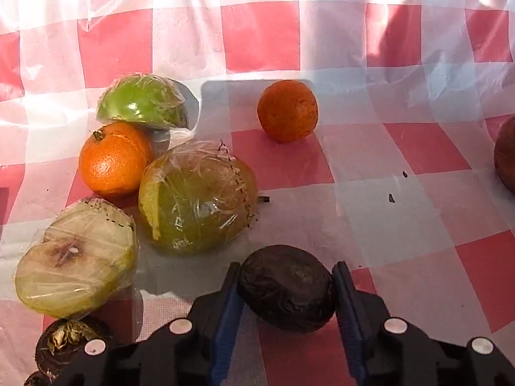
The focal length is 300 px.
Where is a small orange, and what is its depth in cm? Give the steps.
Position in the image: (288, 110)
Endpoints: (278, 80), (297, 140)
Apparent span = sqrt((297 - 278)^2 + (140 - 80)^2) = 63 px
Real span: about 3.9 cm
Distance from the camera = focal length * real span / apparent span = 300 * 3.9 / 63 = 18.6 cm
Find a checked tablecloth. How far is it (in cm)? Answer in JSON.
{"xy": [411, 248], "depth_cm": 14.6}
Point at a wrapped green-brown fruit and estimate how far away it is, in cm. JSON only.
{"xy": [196, 198], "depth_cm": 12.5}
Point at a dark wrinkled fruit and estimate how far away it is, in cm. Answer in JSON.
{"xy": [287, 289], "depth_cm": 10.1}
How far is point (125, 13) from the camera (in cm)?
14.3
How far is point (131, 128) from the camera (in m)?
0.140
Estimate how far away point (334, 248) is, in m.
0.144
